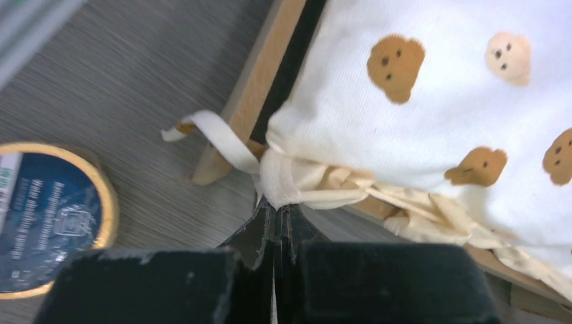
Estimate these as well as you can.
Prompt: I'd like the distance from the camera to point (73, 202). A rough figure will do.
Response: 0.21m.

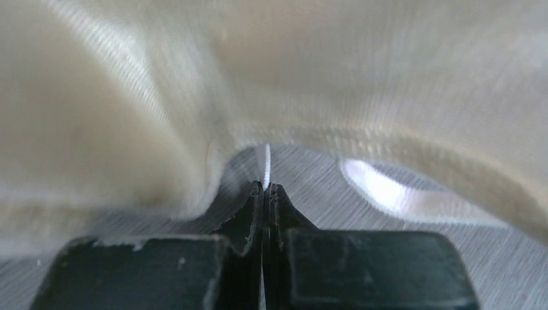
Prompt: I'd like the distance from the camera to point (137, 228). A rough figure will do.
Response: 0.13m.

